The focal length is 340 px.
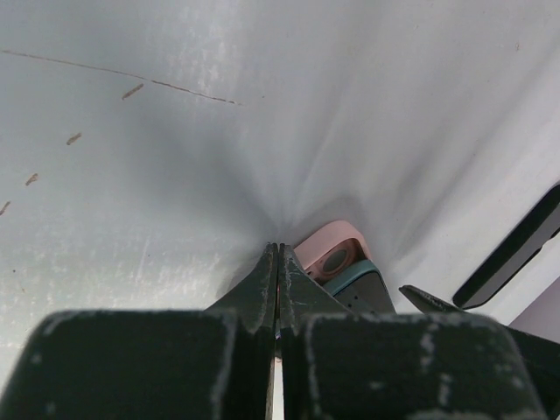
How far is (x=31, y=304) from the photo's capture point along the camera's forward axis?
0.111 metres

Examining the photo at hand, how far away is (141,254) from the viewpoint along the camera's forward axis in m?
0.120

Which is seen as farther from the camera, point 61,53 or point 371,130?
point 371,130

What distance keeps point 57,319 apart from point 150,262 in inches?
3.72

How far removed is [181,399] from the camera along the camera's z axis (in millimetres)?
29

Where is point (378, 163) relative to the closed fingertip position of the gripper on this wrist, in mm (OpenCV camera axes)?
(45, -40, 5)

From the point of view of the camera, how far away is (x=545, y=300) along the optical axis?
25.09 inches

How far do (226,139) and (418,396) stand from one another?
0.307 ft

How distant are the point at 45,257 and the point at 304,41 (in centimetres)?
10.2

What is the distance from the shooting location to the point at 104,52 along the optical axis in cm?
7.9

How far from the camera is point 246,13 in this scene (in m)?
0.088

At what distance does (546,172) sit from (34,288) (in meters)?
0.328

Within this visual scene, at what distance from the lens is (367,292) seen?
7.15 inches

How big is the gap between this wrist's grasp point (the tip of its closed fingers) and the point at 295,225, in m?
0.014

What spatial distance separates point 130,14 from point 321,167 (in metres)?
0.083

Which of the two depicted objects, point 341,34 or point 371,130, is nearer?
point 341,34

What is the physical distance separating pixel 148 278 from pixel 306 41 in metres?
0.100

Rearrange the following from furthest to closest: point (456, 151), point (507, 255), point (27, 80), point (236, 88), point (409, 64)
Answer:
point (507, 255) → point (456, 151) → point (409, 64) → point (236, 88) → point (27, 80)

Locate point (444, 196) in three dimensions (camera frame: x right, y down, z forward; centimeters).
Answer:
(9.7, -1.0, 20.4)

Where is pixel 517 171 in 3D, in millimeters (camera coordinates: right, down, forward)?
(162, -29, 234)

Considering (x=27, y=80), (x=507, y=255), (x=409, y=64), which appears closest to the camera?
(x=27, y=80)

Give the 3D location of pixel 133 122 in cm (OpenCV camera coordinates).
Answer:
(-4.0, -2.4, 9.1)

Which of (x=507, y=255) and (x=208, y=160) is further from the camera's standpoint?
(x=507, y=255)

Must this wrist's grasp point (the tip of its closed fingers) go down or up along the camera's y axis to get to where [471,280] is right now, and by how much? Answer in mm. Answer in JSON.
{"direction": "down", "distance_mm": 49}

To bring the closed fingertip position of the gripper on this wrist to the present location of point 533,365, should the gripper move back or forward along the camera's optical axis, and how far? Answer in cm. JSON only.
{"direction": "forward", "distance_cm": 1.9}

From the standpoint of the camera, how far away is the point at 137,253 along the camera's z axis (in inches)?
4.69

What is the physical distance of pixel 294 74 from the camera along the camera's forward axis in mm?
106
